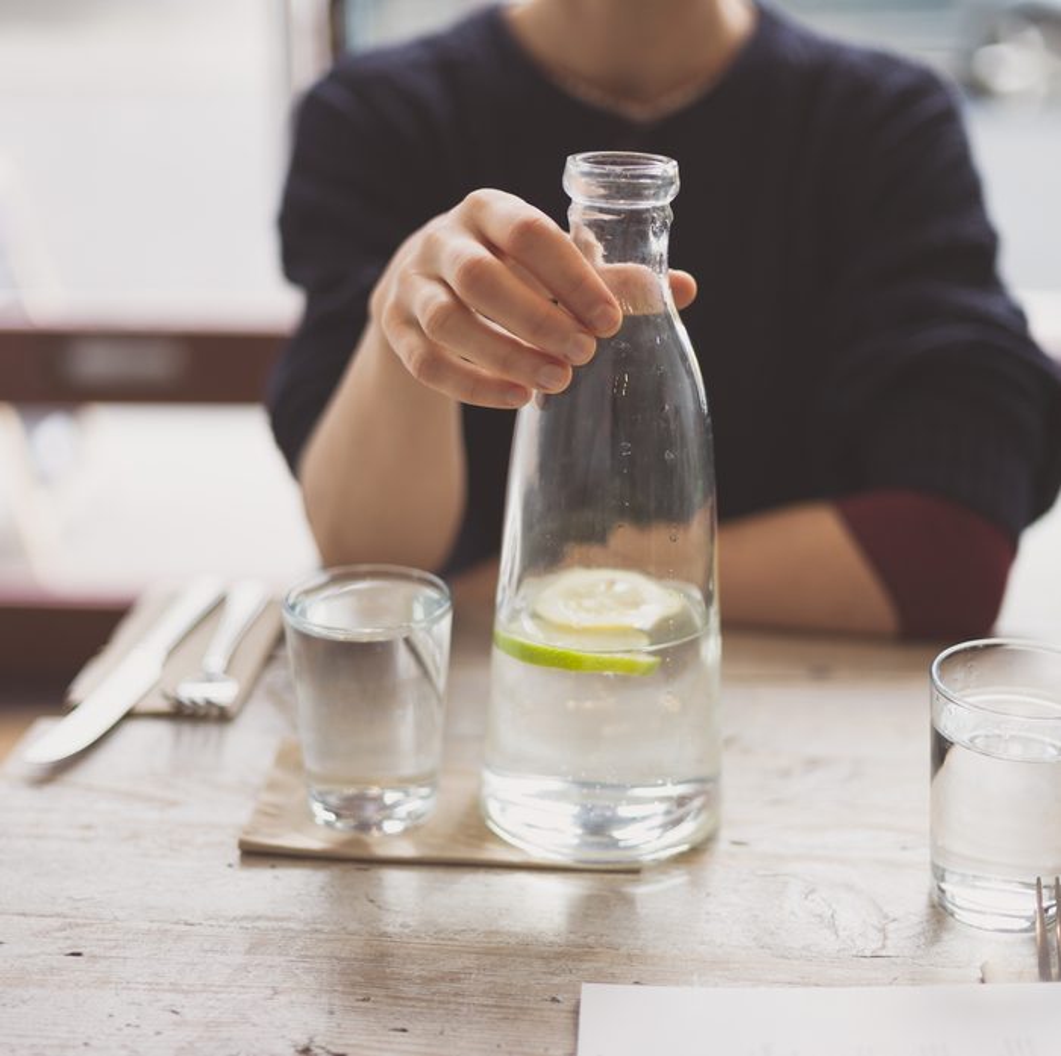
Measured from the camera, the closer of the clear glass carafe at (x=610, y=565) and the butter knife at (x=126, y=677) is the clear glass carafe.
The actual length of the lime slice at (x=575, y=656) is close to 5.8 centimetres.
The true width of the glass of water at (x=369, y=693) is 5.6 centimetres.
